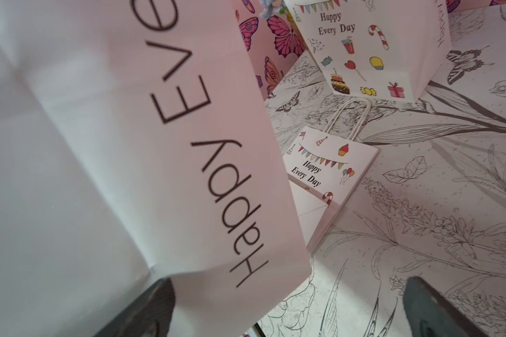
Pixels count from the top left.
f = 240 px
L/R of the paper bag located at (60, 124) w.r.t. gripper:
left
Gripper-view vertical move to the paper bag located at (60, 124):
up
